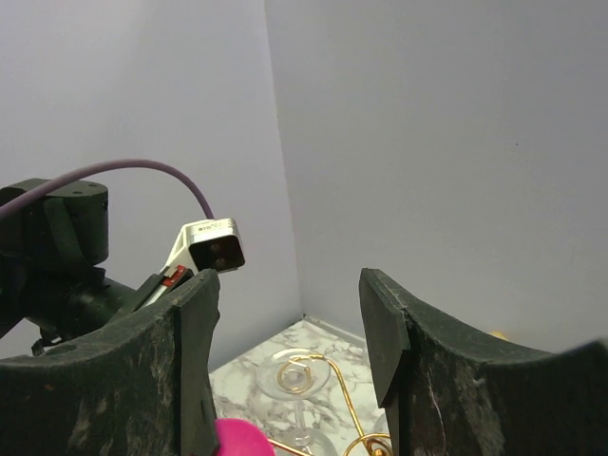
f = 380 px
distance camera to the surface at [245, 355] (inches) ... 36.7
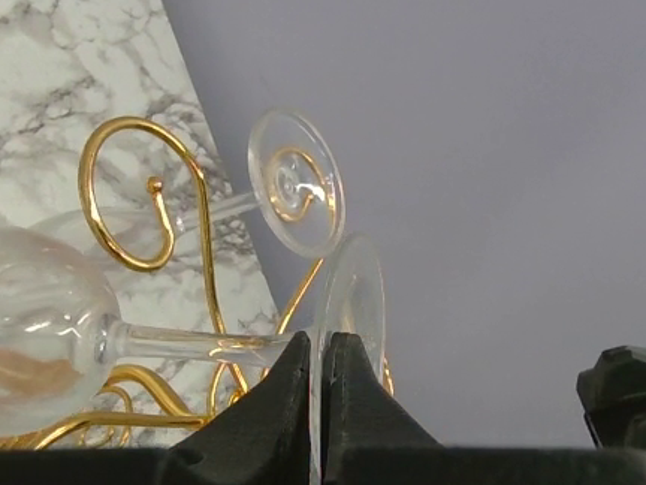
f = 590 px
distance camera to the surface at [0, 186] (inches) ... 20.5
